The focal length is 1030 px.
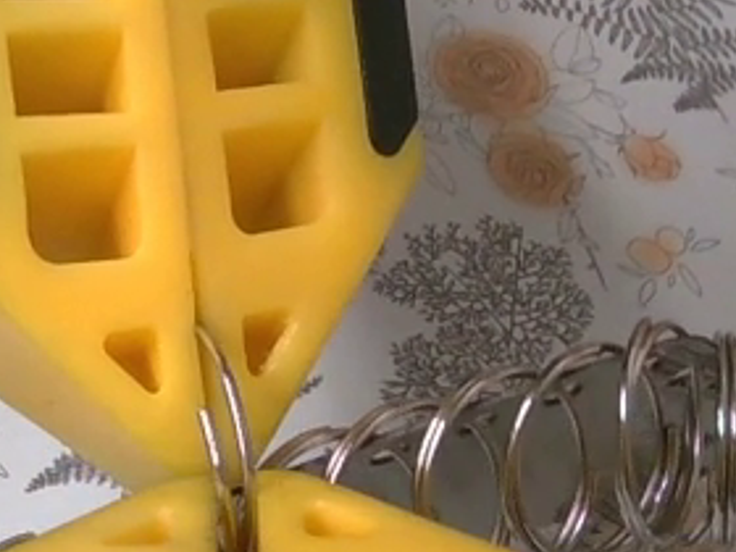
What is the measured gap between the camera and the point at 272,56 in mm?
107

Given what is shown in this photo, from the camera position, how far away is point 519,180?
32.4 cm

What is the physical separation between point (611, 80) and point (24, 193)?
0.292 metres

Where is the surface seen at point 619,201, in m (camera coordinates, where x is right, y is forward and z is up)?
(0.075, 0.325, 0.024)

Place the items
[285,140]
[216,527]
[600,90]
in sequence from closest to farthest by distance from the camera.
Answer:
1. [216,527]
2. [285,140]
3. [600,90]

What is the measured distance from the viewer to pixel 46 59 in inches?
3.61

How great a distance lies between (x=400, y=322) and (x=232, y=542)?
0.199 m

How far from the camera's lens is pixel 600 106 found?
34.7 cm

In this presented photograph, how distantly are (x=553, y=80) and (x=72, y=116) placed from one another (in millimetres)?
280

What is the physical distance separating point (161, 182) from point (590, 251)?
23.4 cm

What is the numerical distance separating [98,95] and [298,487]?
0.042 meters

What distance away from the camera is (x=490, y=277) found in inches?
11.91

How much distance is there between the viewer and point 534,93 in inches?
13.64

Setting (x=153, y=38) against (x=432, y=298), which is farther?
(x=432, y=298)

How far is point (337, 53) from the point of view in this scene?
0.102 metres

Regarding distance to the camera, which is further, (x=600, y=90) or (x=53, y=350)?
(x=600, y=90)

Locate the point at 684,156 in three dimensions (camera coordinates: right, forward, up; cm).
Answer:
(10.0, 34.0, 3.9)

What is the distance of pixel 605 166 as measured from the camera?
0.333 metres

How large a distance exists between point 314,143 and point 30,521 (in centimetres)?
17.2

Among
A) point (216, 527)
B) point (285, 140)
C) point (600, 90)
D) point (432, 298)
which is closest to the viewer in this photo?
point (216, 527)

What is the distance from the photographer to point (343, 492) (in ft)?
0.287

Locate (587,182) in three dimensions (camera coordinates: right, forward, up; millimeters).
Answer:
(67, 327, 30)
